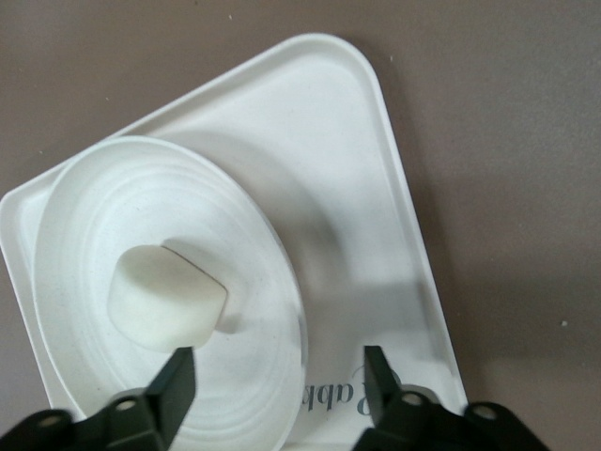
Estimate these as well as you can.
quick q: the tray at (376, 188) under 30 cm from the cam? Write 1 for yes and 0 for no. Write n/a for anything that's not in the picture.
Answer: 1
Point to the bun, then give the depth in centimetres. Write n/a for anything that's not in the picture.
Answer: (169, 299), 18.4 cm
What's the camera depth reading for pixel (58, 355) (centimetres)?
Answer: 25.9 cm.
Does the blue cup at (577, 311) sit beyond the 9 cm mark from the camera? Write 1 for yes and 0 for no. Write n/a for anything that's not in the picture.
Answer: n/a
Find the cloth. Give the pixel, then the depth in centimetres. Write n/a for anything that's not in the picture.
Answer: n/a
